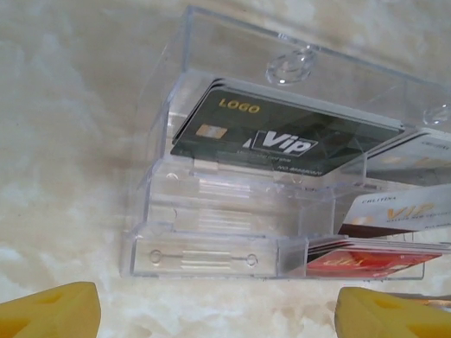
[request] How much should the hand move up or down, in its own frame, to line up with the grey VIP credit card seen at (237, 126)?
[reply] Up: 30 mm
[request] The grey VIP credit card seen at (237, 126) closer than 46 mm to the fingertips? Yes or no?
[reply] No
